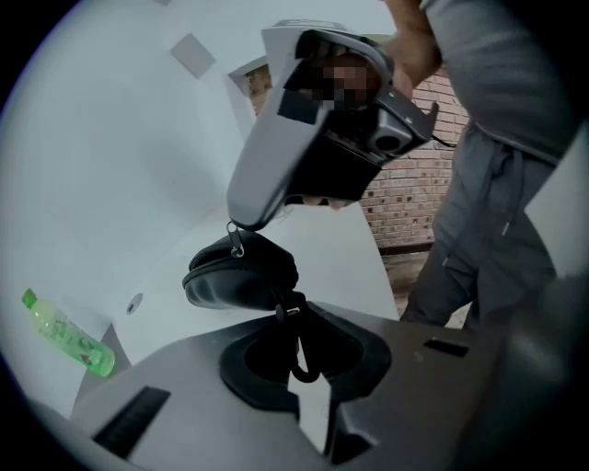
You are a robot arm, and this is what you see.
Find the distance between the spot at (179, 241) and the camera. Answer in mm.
411 millimetres.
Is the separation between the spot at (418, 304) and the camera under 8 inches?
No.
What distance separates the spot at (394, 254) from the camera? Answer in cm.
95.5 centimetres.
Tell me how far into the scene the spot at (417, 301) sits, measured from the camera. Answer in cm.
32.1 centimetres.
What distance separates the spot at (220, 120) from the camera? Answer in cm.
51.1 centimetres.
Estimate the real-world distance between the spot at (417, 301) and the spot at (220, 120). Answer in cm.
108.2 centimetres.
